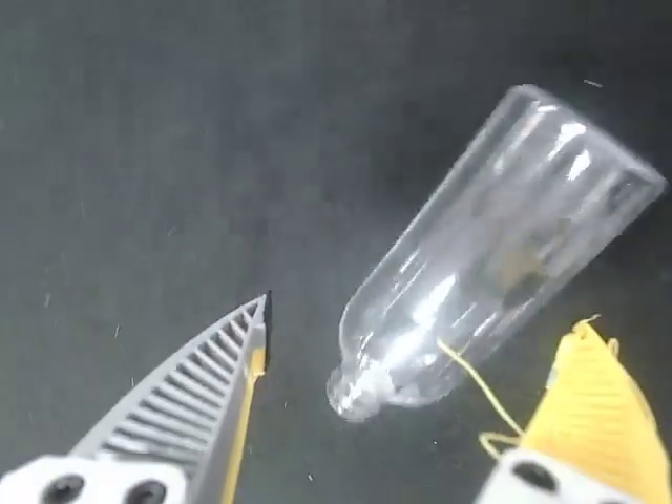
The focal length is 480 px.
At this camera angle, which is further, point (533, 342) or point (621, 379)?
point (533, 342)

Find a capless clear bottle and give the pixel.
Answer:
(492, 253)

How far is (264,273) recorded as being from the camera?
186 mm

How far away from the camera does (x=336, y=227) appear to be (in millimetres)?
171

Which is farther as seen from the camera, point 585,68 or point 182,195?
point 182,195

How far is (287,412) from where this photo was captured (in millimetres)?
201

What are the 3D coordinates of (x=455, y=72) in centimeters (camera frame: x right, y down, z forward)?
(3.9, -5.2, 14.4)

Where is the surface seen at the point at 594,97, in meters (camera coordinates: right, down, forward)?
(0.076, -0.042, 0.135)

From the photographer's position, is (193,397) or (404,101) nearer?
(193,397)

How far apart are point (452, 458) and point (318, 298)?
0.080 m

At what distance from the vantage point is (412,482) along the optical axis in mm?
192

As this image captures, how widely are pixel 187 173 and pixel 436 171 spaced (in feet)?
0.306

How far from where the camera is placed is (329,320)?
0.598 ft

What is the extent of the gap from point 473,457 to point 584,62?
14.0cm

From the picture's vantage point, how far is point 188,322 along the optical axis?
20.4cm

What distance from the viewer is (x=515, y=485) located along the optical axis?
71 mm

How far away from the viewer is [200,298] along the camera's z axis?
19.8cm

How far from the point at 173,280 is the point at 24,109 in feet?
0.307
